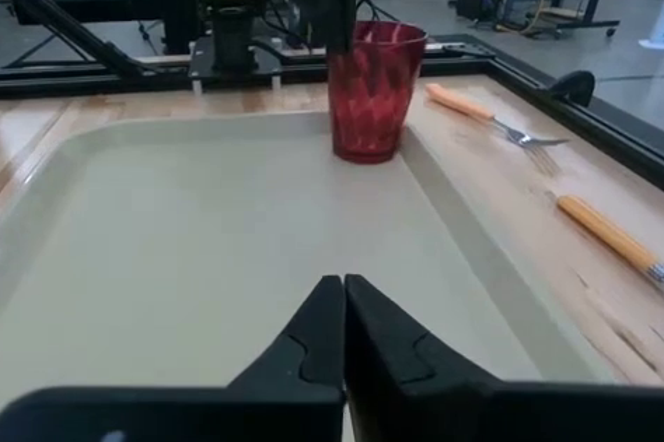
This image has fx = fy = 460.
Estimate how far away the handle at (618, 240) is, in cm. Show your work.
Real span ≈ 8.8 cm
Opposite edges: (562, 196), (652, 267)
Span in the image = √((652 − 562)² + (267 − 196)²) = 115 px
Depth = focal length × real span ÷ span in the image = 460 × 8.8 ÷ 115 = 35.2 cm
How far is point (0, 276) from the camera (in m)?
0.311
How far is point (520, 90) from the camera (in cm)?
58.8
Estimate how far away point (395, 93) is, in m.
0.404
